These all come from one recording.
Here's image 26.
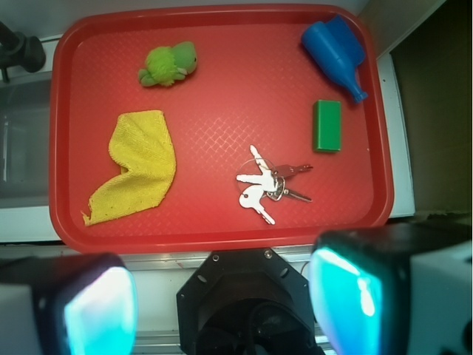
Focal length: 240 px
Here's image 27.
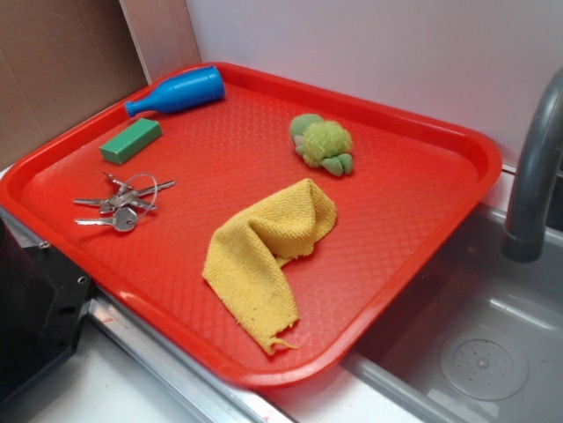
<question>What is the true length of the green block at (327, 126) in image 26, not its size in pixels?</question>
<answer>0.064 m.</answer>
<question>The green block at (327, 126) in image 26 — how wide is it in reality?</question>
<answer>0.033 m.</answer>
